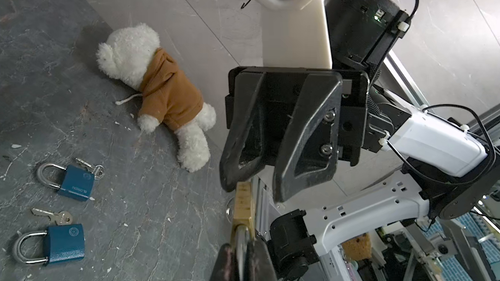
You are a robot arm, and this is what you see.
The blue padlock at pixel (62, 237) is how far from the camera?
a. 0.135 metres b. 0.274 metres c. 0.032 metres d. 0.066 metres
b.
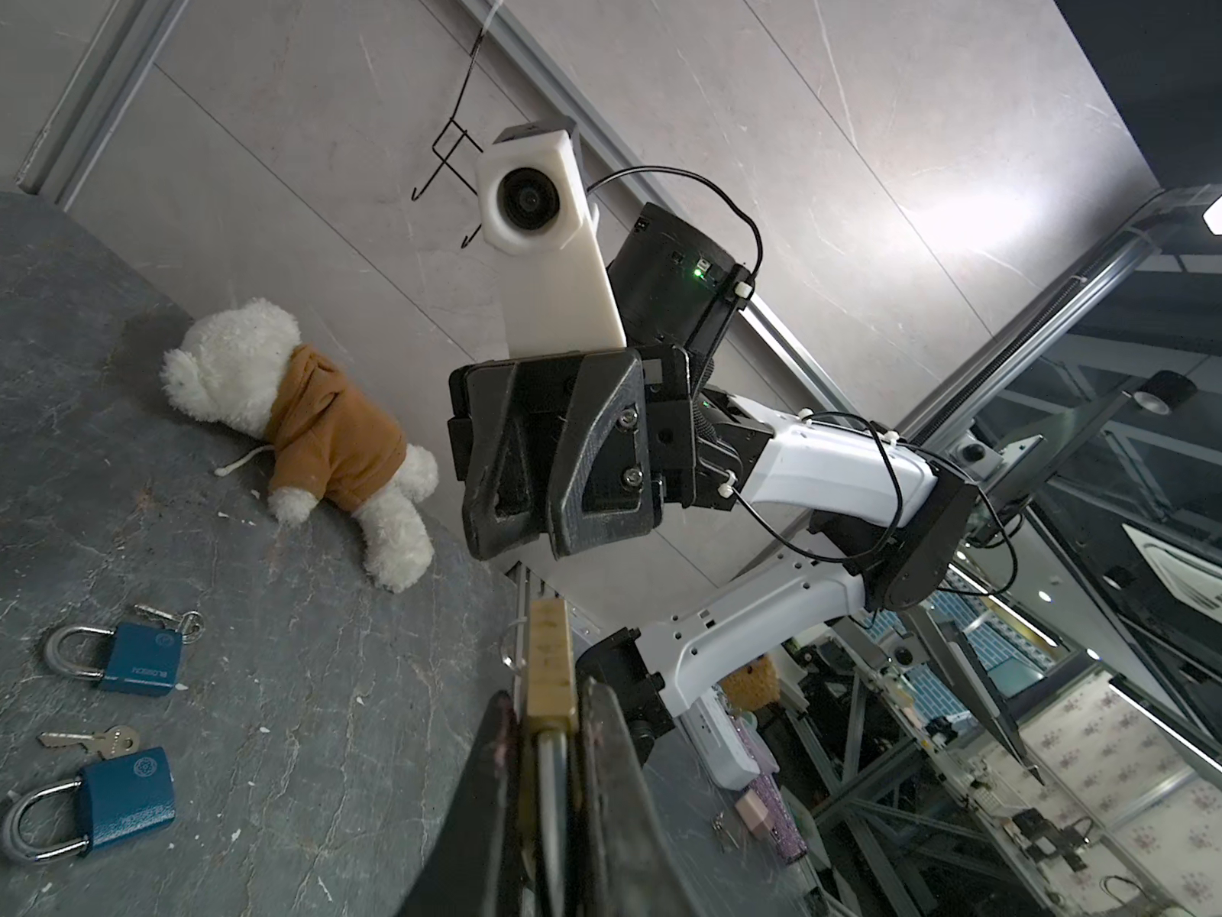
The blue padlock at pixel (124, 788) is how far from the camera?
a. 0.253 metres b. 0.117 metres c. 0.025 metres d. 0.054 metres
a.
